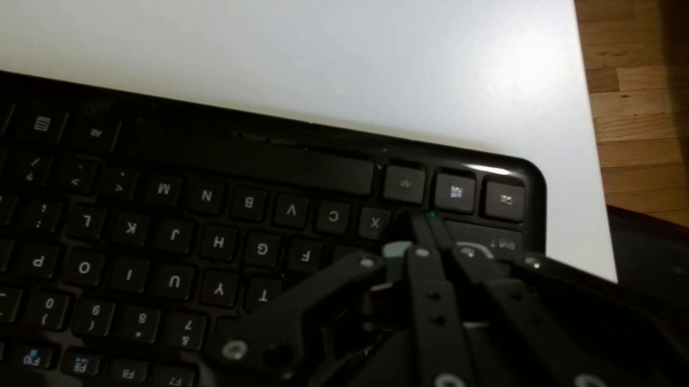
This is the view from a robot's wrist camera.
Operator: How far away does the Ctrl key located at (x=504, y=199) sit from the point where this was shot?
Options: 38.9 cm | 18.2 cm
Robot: 18.2 cm
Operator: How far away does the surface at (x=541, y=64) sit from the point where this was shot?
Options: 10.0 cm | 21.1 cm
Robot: 21.1 cm
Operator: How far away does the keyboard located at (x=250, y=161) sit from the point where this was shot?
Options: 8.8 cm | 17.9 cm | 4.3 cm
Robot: 17.9 cm
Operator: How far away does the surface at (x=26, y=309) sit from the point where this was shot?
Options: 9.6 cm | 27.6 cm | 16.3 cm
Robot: 16.3 cm
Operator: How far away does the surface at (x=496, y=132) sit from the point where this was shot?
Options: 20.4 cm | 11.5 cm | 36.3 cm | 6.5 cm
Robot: 20.4 cm
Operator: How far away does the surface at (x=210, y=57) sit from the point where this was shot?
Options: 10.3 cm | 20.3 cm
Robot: 20.3 cm
